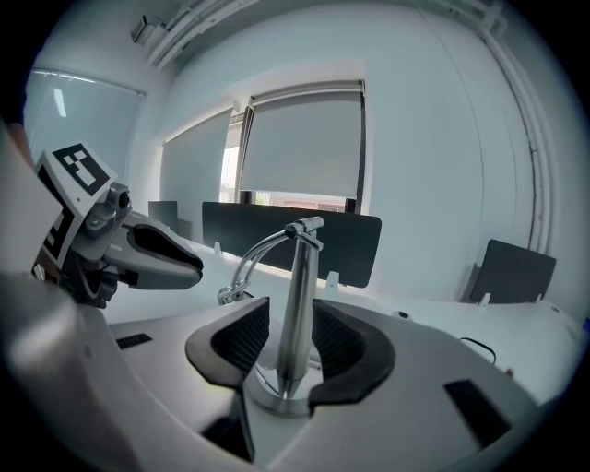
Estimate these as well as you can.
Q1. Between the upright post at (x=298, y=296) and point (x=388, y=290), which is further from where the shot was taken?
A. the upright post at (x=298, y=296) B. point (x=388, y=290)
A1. B. point (x=388, y=290)

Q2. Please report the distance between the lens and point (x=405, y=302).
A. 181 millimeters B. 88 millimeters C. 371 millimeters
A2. C. 371 millimeters

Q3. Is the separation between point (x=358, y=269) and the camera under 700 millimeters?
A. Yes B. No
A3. A. Yes

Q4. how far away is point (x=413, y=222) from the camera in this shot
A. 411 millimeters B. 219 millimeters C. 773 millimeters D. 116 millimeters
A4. A. 411 millimeters

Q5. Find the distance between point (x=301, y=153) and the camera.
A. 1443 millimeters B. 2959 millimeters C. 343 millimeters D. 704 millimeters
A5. D. 704 millimeters

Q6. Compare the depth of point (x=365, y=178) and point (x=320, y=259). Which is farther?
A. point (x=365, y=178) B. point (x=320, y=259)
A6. A. point (x=365, y=178)

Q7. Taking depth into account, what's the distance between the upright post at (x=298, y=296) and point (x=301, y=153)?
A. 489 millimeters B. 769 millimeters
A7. B. 769 millimeters

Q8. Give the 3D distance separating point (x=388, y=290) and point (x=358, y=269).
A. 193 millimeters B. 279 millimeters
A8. A. 193 millimeters

